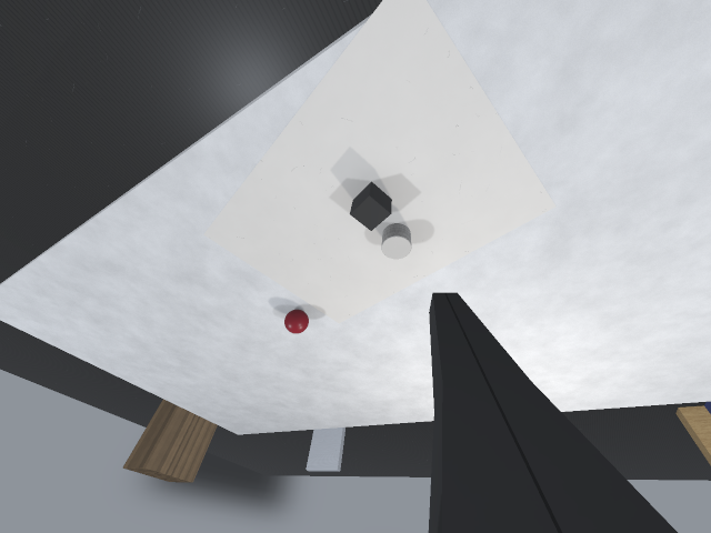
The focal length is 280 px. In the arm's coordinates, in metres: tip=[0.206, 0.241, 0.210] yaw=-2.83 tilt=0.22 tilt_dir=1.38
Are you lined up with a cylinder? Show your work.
Cylinder: at (396, 241)
Going straight down, the gripper lands at: (415, 117)
Gap right in the image ≈ -0.007 m
Gap up in the image ≈ -0.133 m
Image right, in the arm's axes = (cos(yaw), sin(yaw)) = (cos(-2.83), sin(-2.83)) = (-0.952, -0.307)
Image up, in the arm's axes = (-sin(yaw), cos(yaw)) = (0.307, -0.952)
Move = gap right · image right + gap up · image up = -0.007 · (-0.952, -0.307) + (-0.133) · (0.307, -0.952) = (-0.034, 0.129) m
Goal = tip + move = (0.206, 0.241) + (-0.034, 0.129) = (0.172, 0.370) m
Length of the move = √((-0.034)² + 0.129²) = 0.133 m
Lined up (within 0.02 m)? 0.133 ≥ 0.02, so no
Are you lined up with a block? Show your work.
Block: at (371, 207)
Going straight down, the gripper lands at: (415, 117)
Gap right in the image ≈ -0.039 m
Gap up in the image ≈ -0.084 m
Image right, in the arm's axes = (cos(yaw), sin(yaw)) = (cos(-2.83), sin(-2.83)) = (-0.952, -0.307)
Image up, in the arm's axes = (-sin(yaw), cos(yaw)) = (0.307, -0.952)
Move = gap right · image right + gap up · image up = -0.039 · (-0.952, -0.307) + (-0.084) · (0.307, -0.952) = (0.011, 0.092) m
Goal = tip + move = (0.206, 0.241) + (0.011, 0.092) = (0.217, 0.333) m
Length of the move = √(0.011² + 0.092²) = 0.093 m
Lined up (within 0.02 m)? 0.093 ≥ 0.02, so no
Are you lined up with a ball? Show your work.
Ball: at (296, 321)
Going straight down, the gripper lands at: (415, 117)
Gap right in the image ≈ -0.159 m
Gap up in the image ≈ -0.315 m
Image right, in the arm's axes = (cos(yaw), sin(yaw)) = (cos(-2.83), sin(-2.83)) = (-0.952, -0.307)
Image up, in the arm's axes = (-sin(yaw), cos(yaw)) = (0.307, -0.952)
Move = gap right · image right + gap up · image up = -0.159 · (-0.952, -0.307) + (-0.315) · (0.307, -0.952) = (0.055, 0.349) m
Goal = tip + move = (0.206, 0.241) + (0.055, 0.349) = (0.261, 0.590) m
Length of the move = √(0.055² + 0.349²) = 0.353 m
Lined up (within 0.02 m)? 0.353 ≥ 0.02, so no
